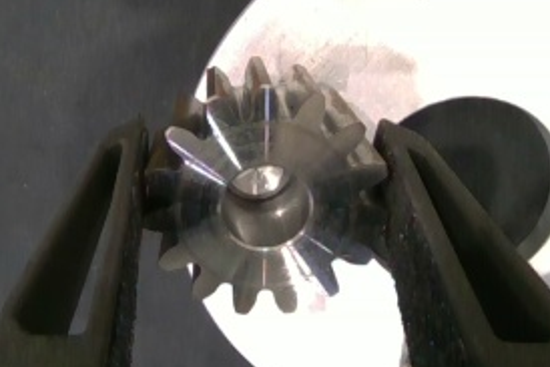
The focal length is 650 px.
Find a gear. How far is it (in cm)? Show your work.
Position in the image: (269, 179)
Opposite edges: (238, 311), (287, 80)
Size in the image = √((287 − 238)² + (311 − 80)²) = 236 px
Physical size ≈ 4.2 cm
Depth = focal length × physical size ÷ size in the image = 650 × 4.2 ÷ 236 = 11.6 cm
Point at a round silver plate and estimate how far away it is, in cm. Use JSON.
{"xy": [426, 11], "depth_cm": 14.4}
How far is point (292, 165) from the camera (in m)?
0.11
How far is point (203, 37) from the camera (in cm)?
15.4
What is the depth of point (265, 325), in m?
0.17
